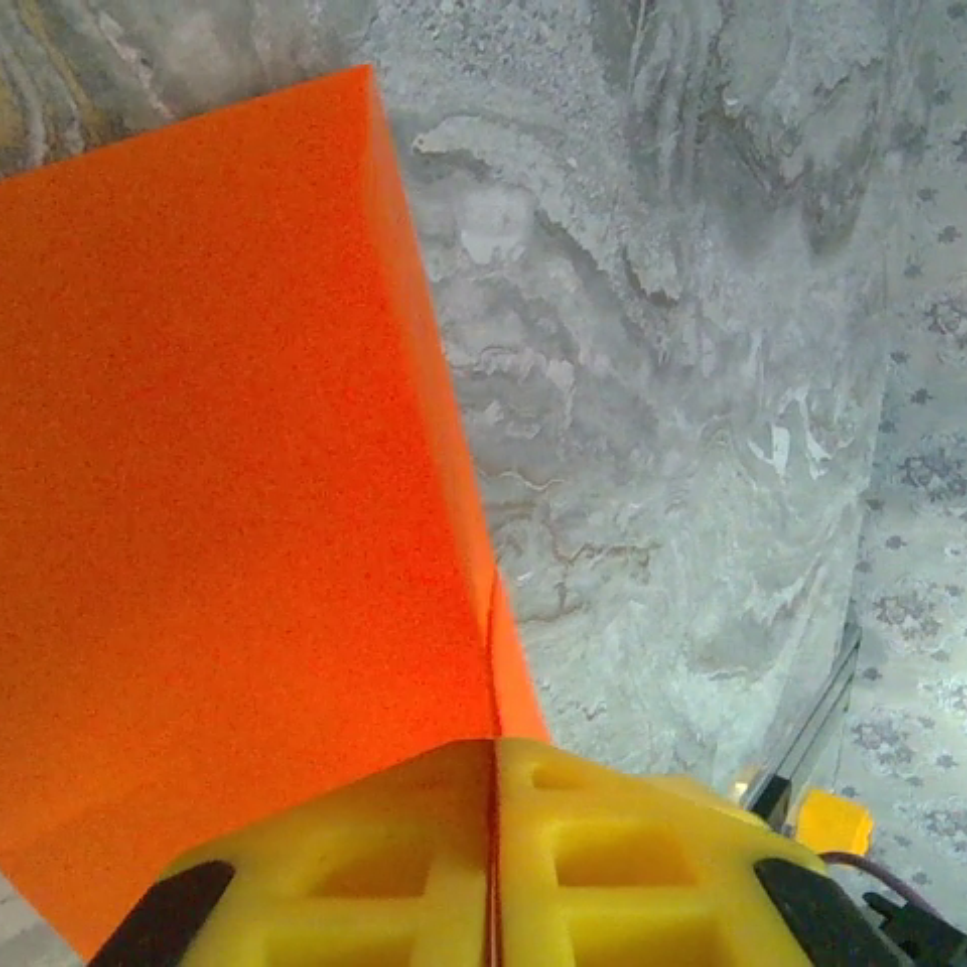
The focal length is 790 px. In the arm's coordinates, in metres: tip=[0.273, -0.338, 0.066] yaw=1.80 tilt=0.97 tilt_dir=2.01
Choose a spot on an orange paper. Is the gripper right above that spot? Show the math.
Orange paper: at (162, 585)
Going straight down, the gripper lands at: (228, 665)
Offset right in the picture: about -0.009 m
Offset up in the picture: about 0.016 m
Picture right, in the arm's axes = (cos(yaw), sin(yaw)) = (cos(1.80), sin(1.80)) = (-0.227, 0.974)
Picture up, in the arm's axes = (-sin(yaw), cos(yaw)) = (-0.974, -0.227)
Move = offset right * picture right + offset up * picture up = -0.009 * (-0.227, 0.974) + 0.016 * (-0.974, -0.227) = (-0.014, -0.012) m
Goal = tip + move = (0.273, -0.338) + (-0.014, -0.012) = (0.259, -0.350) m
Length of the move = sqrt((-0.014)^2 + (-0.012)^2) = 0.018 m
Lined up (within 0.02 m)? 0.018 < 0.02, so yes
